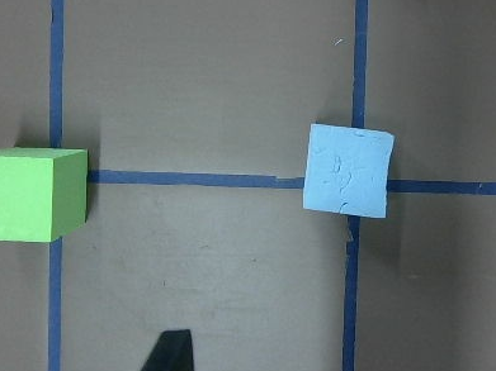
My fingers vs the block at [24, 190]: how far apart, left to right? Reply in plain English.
The horizontal offset in the image from the tool tip to the block at [24, 190] is 0.224 m left.

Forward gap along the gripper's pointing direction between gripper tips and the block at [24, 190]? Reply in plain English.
Projected onto the approach axis, the distance from the fingertips to the block at [24, 190] comes to 0.251 m.

